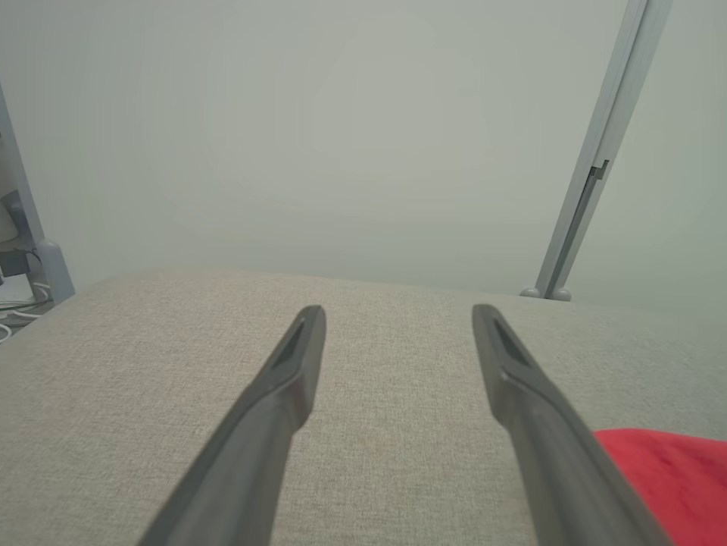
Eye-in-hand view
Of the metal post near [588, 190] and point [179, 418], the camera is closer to point [179, 418].
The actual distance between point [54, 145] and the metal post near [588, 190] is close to 38.8 inches.
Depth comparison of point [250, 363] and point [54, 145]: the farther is point [54, 145].
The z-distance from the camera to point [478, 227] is 27.6 inches.
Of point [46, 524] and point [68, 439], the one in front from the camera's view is point [46, 524].
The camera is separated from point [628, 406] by 10.3 inches.
